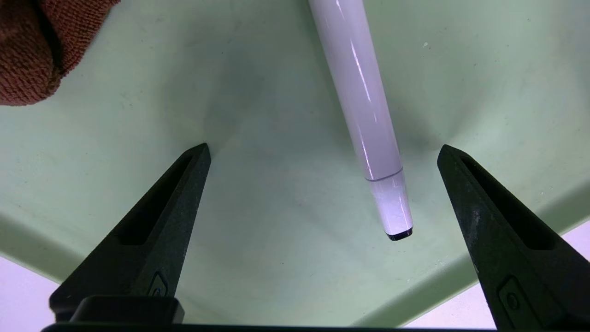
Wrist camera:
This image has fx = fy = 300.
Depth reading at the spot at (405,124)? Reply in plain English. Somewhere near 11.9 cm.
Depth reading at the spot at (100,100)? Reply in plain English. Somewhere near 10.8 cm.
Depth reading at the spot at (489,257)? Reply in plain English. Somewhere near 8.4 cm.
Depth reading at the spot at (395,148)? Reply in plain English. Somewhere near 10.8 cm.
